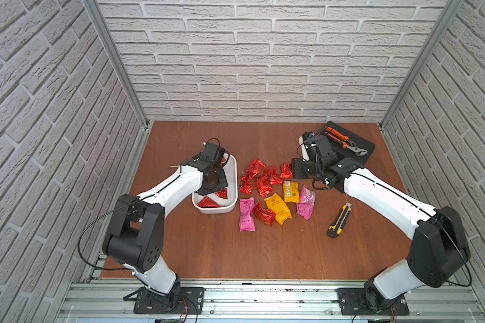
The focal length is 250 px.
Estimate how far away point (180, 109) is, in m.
1.210
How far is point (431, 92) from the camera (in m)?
0.950
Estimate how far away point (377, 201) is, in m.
0.530
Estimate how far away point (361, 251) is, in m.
0.854
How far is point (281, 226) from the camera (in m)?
0.907
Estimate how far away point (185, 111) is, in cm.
121.8
